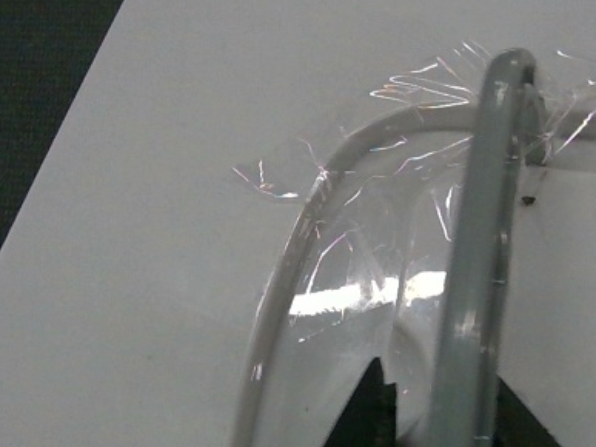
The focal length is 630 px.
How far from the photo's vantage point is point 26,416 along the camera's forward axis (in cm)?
13.2

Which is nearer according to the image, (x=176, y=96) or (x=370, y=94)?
(x=370, y=94)

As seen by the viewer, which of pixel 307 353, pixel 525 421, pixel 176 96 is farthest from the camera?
pixel 176 96

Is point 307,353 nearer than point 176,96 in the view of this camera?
Yes

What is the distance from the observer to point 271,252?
0.13 meters

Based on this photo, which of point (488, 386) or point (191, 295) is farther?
point (191, 295)

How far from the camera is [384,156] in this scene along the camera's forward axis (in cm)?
13.5

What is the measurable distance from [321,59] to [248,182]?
41 mm

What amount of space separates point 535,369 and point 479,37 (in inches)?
3.57

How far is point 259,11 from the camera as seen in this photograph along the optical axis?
0.590 ft

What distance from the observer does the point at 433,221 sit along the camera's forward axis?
12.1 cm

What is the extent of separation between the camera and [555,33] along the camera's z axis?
15.0 centimetres

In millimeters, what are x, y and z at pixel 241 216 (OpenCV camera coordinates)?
(-13, -2, 146)

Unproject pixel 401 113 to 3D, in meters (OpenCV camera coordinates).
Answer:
(0.023, -0.024, 0.137)

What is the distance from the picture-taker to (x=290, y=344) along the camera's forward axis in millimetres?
120

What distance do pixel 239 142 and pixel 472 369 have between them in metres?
0.10

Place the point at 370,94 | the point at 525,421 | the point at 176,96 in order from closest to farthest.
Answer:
the point at 525,421 < the point at 370,94 < the point at 176,96

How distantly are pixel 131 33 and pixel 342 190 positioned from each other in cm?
8.9

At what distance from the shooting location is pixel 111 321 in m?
0.14

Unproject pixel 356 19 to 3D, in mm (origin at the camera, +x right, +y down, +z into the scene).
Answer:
(16, -55, 170)

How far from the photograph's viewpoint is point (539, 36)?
0.496 feet

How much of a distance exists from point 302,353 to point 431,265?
30 mm

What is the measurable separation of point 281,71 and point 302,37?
1.3 cm
